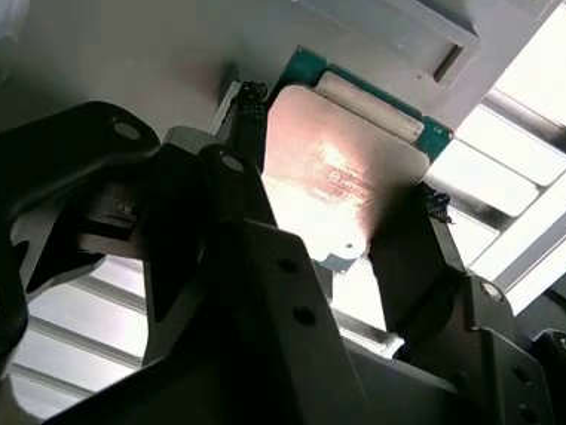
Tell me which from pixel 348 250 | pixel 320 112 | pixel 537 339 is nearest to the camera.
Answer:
pixel 537 339

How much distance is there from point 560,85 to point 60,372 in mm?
265

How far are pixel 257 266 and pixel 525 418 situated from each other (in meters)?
0.044

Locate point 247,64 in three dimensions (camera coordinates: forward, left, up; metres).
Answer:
(0.191, 0.011, 0.048)

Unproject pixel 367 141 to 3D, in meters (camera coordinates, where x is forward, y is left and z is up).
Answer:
(0.141, -0.020, 0.017)

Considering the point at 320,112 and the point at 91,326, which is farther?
the point at 91,326

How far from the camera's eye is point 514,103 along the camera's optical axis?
20.2 centimetres

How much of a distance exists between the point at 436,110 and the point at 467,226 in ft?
0.191

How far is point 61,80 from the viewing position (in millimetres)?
199

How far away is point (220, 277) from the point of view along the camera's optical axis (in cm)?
8.5

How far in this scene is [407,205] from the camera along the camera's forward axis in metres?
0.149

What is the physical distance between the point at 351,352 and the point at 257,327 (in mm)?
18

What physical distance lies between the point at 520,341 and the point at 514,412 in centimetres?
3.0

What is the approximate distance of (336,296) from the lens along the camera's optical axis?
260 mm

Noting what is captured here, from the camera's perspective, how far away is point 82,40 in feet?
0.621

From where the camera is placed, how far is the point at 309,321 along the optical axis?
0.080m

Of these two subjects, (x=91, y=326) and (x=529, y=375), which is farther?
(x=91, y=326)

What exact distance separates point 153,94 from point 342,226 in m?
0.086

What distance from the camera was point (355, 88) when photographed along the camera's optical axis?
0.449 ft

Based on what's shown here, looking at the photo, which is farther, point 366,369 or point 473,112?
point 473,112

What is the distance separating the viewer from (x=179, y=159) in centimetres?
11.2

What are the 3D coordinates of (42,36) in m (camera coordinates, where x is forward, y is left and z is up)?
(0.189, 0.078, 0.057)

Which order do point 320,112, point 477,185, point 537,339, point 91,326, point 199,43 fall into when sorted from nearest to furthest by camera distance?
point 537,339, point 320,112, point 199,43, point 477,185, point 91,326
